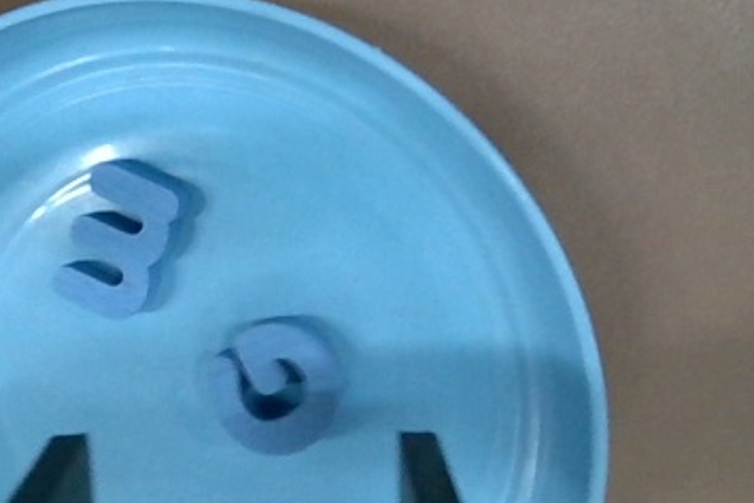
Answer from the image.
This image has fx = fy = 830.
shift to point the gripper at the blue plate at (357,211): 2.5 centimeters right, then 4.6 centimeters up
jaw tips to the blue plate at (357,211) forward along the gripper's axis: 3.2 centimeters
